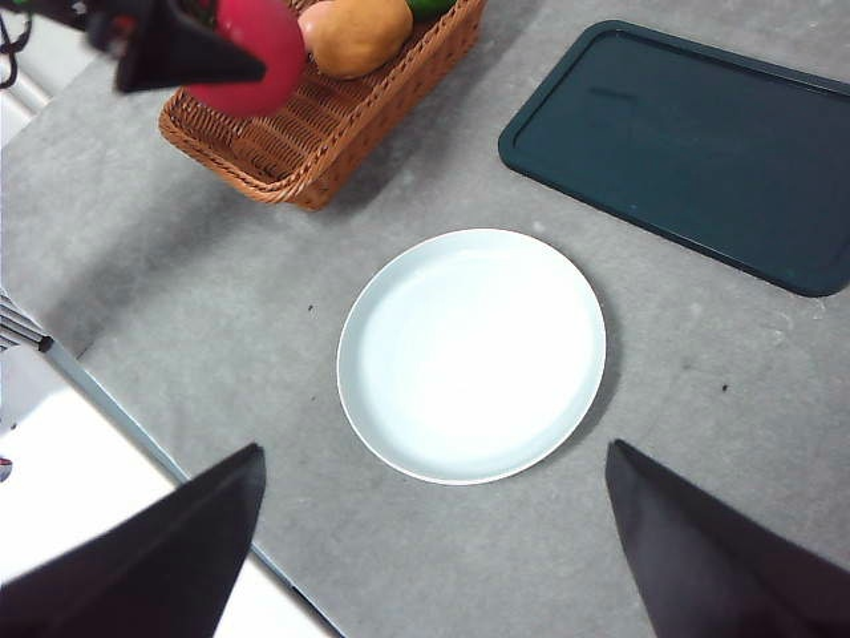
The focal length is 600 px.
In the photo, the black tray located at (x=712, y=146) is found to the right of the gripper.
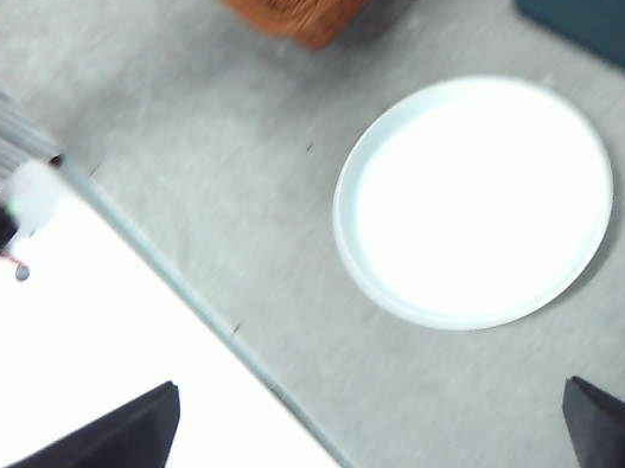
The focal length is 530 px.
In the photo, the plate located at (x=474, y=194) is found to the right of the gripper.
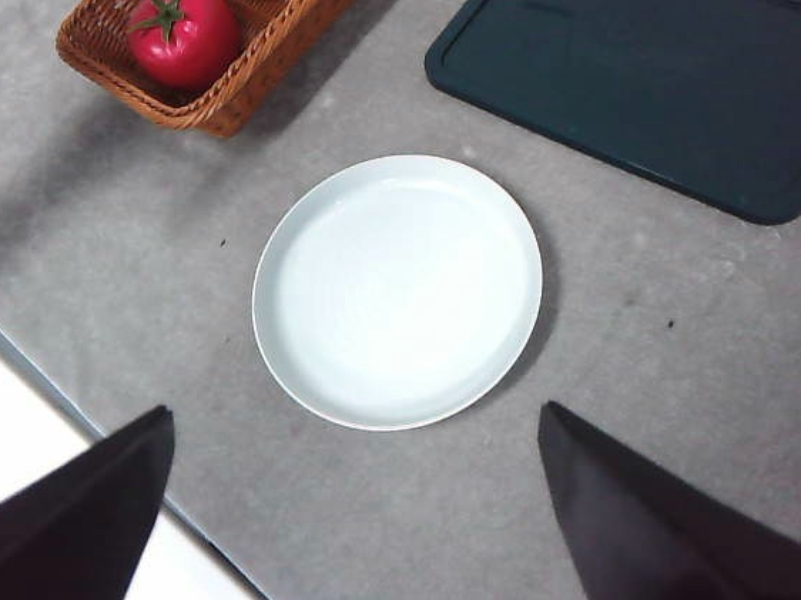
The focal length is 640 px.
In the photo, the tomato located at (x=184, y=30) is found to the left of the gripper.
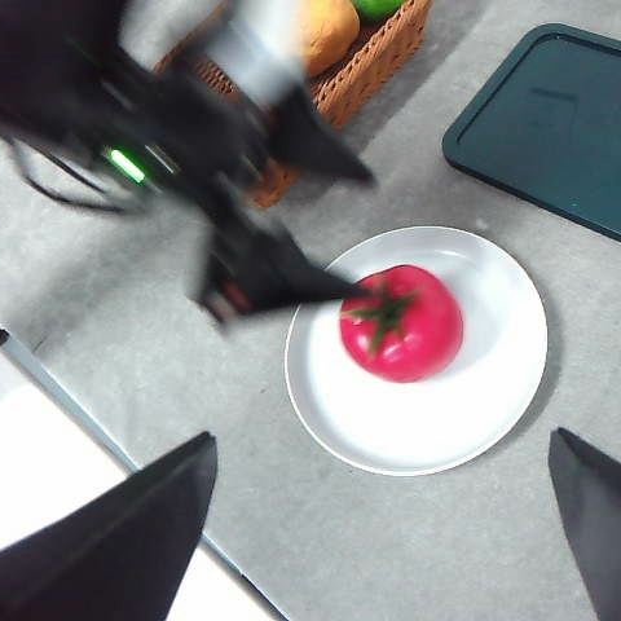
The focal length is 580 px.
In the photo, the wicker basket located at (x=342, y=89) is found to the left of the gripper.
